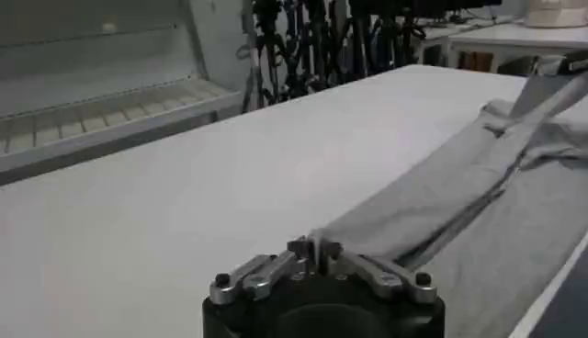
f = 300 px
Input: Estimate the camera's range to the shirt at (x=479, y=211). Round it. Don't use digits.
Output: Thirty-four centimetres
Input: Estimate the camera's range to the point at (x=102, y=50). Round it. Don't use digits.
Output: One hundred seven centimetres
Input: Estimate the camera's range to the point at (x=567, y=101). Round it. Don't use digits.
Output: Forty-four centimetres
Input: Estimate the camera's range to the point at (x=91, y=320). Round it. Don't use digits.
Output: Twenty-six centimetres
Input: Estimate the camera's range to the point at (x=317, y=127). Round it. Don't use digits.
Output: Fifty-nine centimetres
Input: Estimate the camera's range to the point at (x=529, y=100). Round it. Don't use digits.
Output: Forty-eight centimetres
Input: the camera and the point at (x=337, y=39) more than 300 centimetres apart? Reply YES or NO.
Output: NO
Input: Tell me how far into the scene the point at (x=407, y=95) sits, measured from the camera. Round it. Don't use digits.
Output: Seventy-two centimetres
